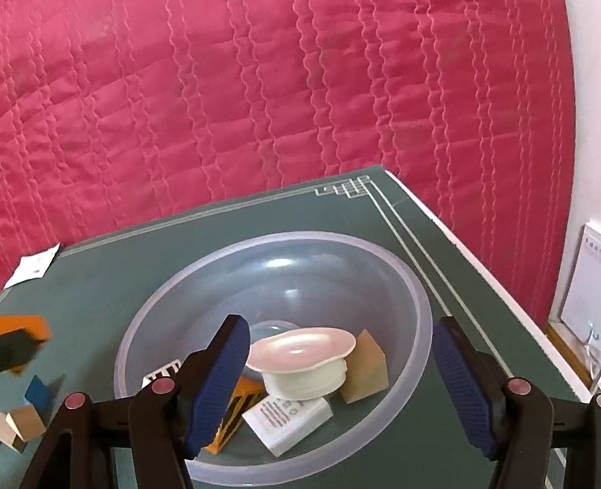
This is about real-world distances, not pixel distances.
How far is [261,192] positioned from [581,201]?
0.72 meters

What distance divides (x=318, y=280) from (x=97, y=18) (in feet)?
1.83

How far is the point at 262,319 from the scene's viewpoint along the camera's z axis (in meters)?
0.26

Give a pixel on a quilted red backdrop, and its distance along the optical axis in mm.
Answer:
(243, 50), 430 mm

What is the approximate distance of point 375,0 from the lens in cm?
39.6

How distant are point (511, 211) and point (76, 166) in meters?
0.86

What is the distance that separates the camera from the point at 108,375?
9.32 inches

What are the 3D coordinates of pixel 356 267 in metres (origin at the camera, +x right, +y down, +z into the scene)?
(0.046, 0.019, 0.266)

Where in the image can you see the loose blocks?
(18, 421)

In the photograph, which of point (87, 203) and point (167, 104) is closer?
point (167, 104)

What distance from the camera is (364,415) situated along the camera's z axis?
0.546 feet

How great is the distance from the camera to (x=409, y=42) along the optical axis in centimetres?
42.9

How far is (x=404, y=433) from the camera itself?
0.15 m

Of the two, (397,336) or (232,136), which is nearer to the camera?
(397,336)

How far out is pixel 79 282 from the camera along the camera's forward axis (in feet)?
1.31

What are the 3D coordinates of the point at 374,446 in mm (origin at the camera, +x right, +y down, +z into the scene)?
(37, 112, 151)

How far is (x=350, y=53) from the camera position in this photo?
17.33 inches

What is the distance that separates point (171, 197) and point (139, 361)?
37.2 centimetres

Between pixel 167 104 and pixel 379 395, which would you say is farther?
pixel 167 104
